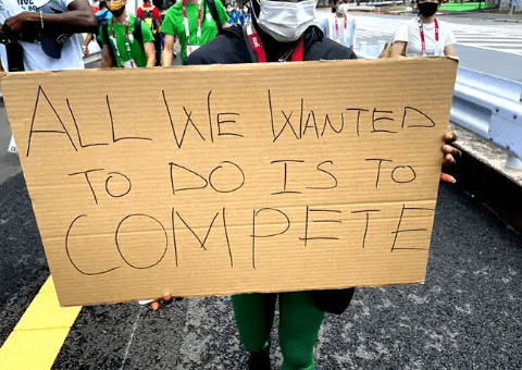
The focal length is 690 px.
The range from the camera to the point at (227, 94) is one hundred thirty-seven centimetres.
The depth of the point at (209, 212) is one hundred forty-five centimetres.
The real-world distance between the black jacket located at (312, 52) and the lanyard located at (263, 53) is approximately eleven centimetres.
The distance between the lens and the black jacket located at (312, 52) is one hundred sixty centimetres.
Of the point at (252, 111) and the lanyard located at (263, 53), the more distant from the viewpoint is the lanyard located at (263, 53).
The estimated depth of the point at (58, 199) from the camera is one hundred forty-two centimetres.
